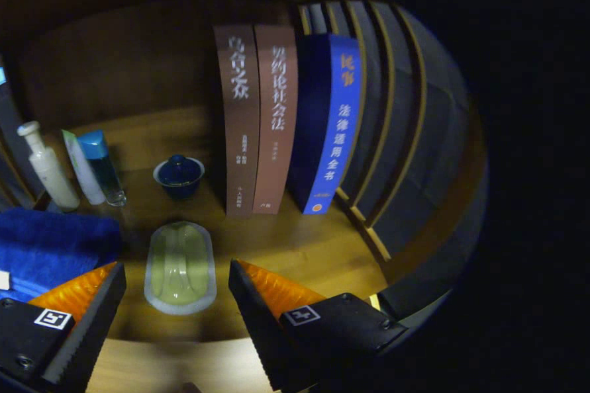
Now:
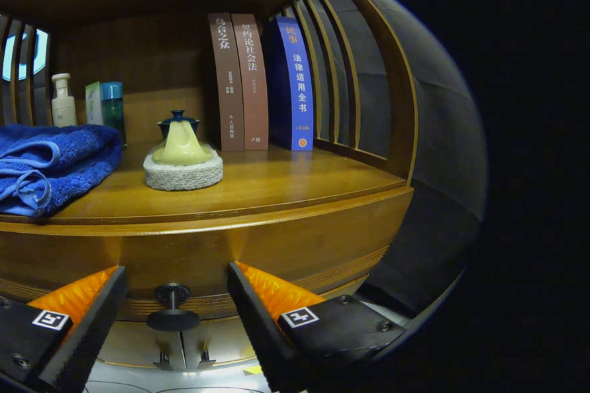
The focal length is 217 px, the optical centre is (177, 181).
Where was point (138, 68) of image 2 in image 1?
[122, 86]
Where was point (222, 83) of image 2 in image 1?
[233, 150]
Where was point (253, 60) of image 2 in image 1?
[282, 114]
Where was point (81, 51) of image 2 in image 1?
[47, 70]
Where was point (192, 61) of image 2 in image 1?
[192, 72]
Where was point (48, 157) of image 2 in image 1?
hidden
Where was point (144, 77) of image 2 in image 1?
[131, 98]
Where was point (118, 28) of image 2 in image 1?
[85, 31]
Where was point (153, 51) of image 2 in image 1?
[137, 61]
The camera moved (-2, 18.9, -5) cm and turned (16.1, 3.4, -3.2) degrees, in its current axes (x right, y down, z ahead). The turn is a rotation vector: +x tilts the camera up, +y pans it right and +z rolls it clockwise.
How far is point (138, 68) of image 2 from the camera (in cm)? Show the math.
Match in image 1: (122, 86)
Lens distortion: too large to triangulate
Depth by eye: about 40.4 cm
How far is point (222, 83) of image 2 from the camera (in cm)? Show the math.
Match in image 1: (233, 150)
Lens distortion: too large to triangulate
Depth by eye: about 27.5 cm
